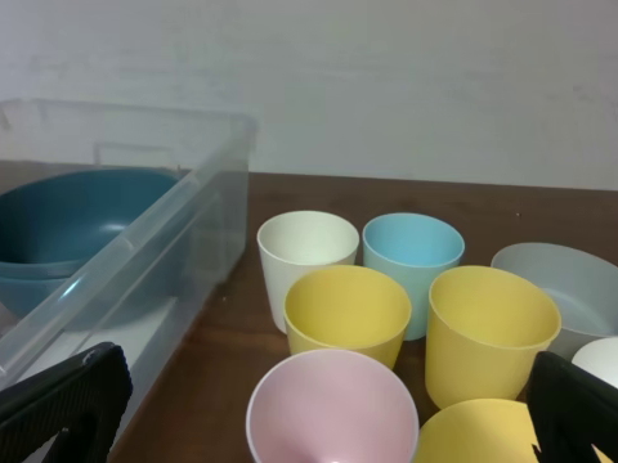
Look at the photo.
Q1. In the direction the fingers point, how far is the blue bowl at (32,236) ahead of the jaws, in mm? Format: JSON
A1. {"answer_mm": 252}

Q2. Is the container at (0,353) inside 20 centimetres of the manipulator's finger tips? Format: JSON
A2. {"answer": true}

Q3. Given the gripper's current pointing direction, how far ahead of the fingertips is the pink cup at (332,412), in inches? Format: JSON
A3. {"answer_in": 3.8}

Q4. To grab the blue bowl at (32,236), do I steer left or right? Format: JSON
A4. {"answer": "left"}

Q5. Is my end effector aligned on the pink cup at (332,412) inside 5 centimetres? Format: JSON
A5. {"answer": false}

